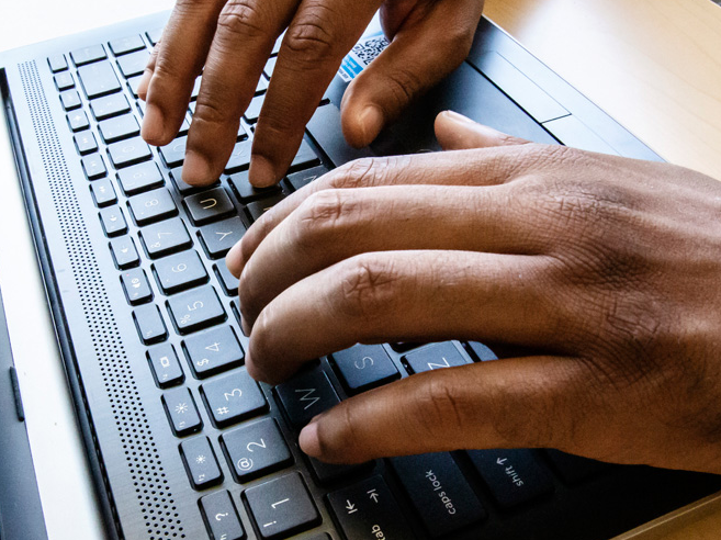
* **range to the keyboard key at pixel (439,492):** 28cm
